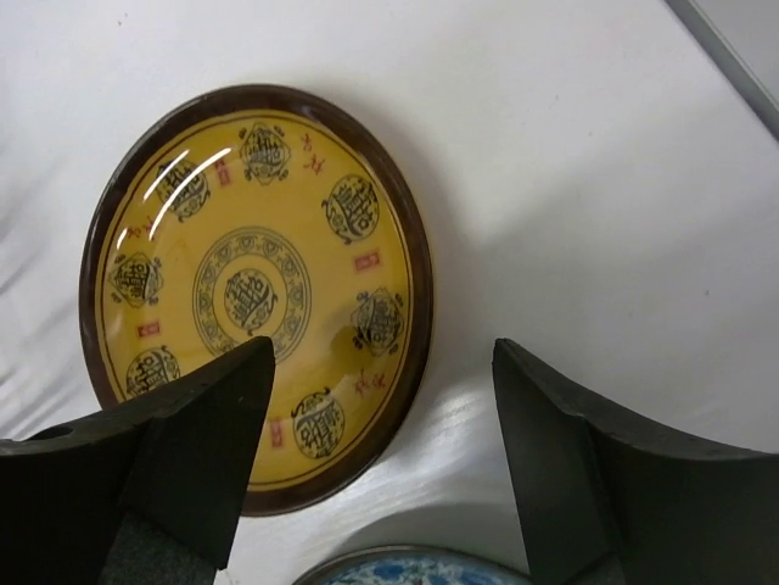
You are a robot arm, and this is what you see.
(1) To get to the small yellow-brown plate seen at (258, 216), what vertical direction in the photo does the small teal patterned plate seen at (387, 566) need to move in?
Solution: up
(2) Based on this photo, does the small yellow-brown plate seen at (258, 216) appear right of the end effector? Write 1 for yes and 0 for no.
Solution: 0
(3) In the photo, is the small teal patterned plate seen at (387, 566) further right or further left than the small yellow-brown plate seen at (258, 216)?
Solution: right
(4) Would a 3 cm advance along the gripper axis leave the fingertips short of the level of the small yellow-brown plate seen at (258, 216)? Write 1 for yes and 0 for no.
Solution: 1
